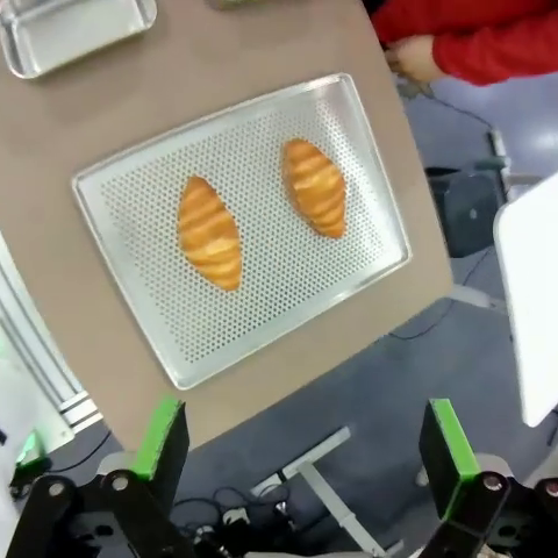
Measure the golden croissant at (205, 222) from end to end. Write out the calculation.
Real size ≈ 13.4 cm
Edges: (198, 177), (217, 285)
Size in pixels = sqrt((217 - 198)^2 + (285 - 177)^2) = 110 px
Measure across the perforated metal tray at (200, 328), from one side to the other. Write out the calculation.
Real size ≈ 30.9 cm
Edges: (203, 119), (304, 321)
Size in pixels = sqrt((304 - 203)^2 + (321 - 119)^2) = 226 px
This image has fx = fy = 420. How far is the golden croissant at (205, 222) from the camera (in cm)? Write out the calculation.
Depth = focal length * real size / size in pixels = 420 * 13.4 / 110 = 51.2 cm
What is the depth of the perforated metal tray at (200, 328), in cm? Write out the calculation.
Depth = focal length * real size / size in pixels = 420 * 30.9 / 226 = 57.4 cm
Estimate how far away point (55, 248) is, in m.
0.45
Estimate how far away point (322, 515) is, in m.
1.85
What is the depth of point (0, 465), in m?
0.37
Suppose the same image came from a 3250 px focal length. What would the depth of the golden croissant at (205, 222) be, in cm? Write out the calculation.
Depth = focal length * real size / size in pixels = 3250 * 13.4 / 110 = 395.9 cm
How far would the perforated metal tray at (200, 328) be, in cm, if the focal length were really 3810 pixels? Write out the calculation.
Depth = focal length * real size / size in pixels = 3810 * 30.9 / 226 = 520.9 cm
